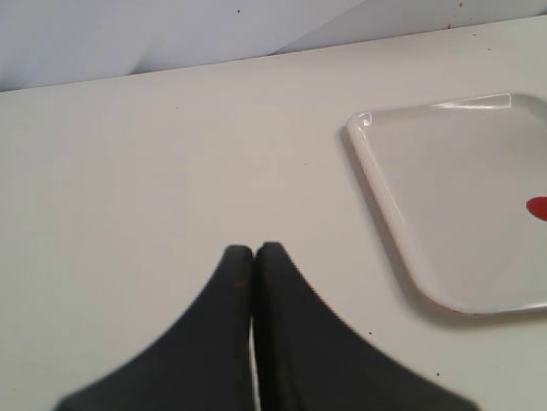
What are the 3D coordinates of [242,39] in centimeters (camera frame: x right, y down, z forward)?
(-4.1, -22.0, 66.2)

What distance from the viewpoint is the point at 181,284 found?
1.211 feet

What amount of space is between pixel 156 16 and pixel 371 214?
40.1cm

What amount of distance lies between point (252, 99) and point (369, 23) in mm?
214

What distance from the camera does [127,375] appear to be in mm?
67

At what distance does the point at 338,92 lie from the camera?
0.577 metres

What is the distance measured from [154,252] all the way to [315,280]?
12.9 cm

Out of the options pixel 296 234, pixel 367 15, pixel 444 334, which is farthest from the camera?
pixel 367 15

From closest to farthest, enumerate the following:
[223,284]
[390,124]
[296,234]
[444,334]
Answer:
[223,284], [444,334], [296,234], [390,124]

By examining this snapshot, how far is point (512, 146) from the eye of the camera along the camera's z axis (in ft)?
1.513

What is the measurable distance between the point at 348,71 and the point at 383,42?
0.317 feet

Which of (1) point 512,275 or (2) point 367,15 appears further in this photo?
(2) point 367,15

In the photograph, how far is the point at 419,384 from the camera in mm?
66

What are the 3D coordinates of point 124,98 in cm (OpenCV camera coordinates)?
(-18.6, -13.3, 62.0)

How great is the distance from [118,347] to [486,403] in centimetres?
21.7

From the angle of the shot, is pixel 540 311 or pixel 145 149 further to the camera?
pixel 145 149

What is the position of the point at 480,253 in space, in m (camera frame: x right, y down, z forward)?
(0.143, 0.032, 0.367)

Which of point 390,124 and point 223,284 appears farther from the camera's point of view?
point 390,124

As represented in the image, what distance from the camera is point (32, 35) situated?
2.052 ft

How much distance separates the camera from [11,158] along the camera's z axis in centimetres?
53.1

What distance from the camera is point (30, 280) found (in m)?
0.387

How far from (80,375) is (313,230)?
19.0 centimetres

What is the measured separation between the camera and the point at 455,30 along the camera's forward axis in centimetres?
68.2
